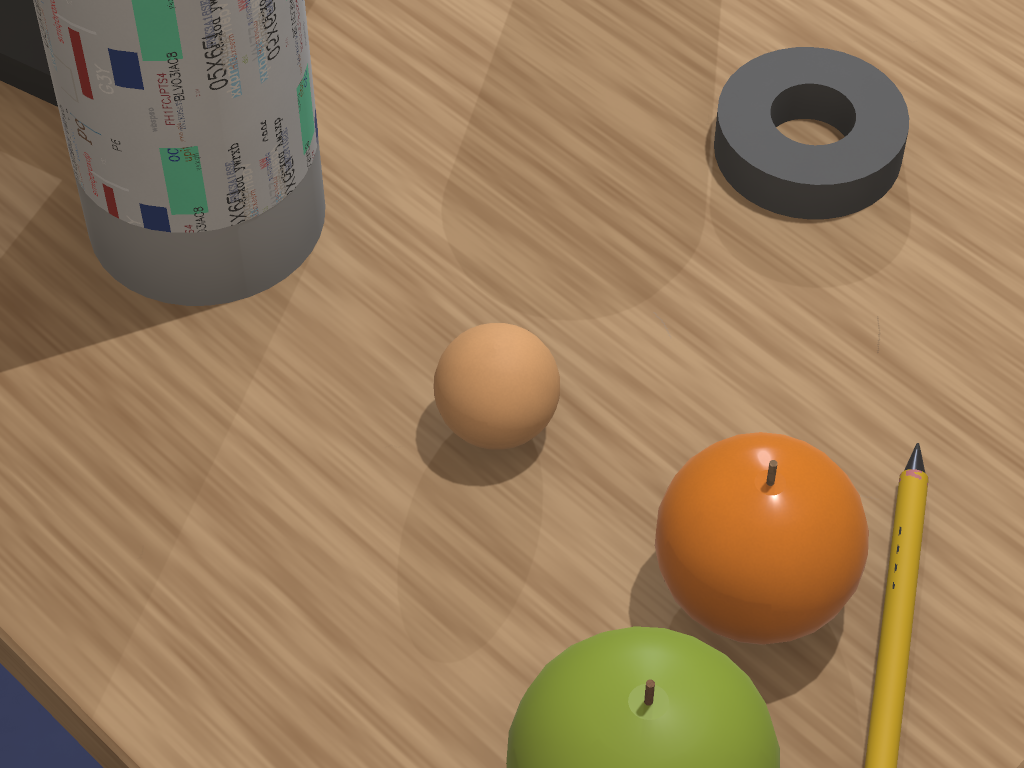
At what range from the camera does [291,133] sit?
2.463ft

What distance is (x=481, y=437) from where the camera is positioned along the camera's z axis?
72.9 centimetres

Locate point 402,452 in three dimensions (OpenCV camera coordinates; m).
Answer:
(-0.037, 0.023, 0.751)

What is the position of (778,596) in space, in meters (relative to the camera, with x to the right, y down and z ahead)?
(0.080, 0.064, 0.663)

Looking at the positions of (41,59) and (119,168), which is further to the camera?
(41,59)

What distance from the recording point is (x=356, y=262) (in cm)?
80.2

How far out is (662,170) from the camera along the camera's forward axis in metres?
0.83

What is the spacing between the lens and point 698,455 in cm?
68.8

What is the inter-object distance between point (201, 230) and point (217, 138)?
0.145ft

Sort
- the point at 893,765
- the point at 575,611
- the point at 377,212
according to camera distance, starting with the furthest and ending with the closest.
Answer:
the point at 377,212, the point at 575,611, the point at 893,765

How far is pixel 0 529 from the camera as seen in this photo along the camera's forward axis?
73.2 cm

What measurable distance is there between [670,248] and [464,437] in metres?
0.12

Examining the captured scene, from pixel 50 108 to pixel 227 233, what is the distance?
130mm

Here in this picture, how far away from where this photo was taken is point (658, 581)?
719mm

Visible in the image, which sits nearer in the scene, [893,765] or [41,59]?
[893,765]

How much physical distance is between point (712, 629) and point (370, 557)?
4.66 inches

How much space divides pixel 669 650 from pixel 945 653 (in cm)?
12.3

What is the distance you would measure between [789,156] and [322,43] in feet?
0.64

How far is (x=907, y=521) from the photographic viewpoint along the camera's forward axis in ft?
2.37

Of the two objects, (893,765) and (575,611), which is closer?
(893,765)

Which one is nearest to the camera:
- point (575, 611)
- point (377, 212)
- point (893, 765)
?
point (893, 765)

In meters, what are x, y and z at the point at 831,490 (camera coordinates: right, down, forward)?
(0.098, 0.033, 0.672)

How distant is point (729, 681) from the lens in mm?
622
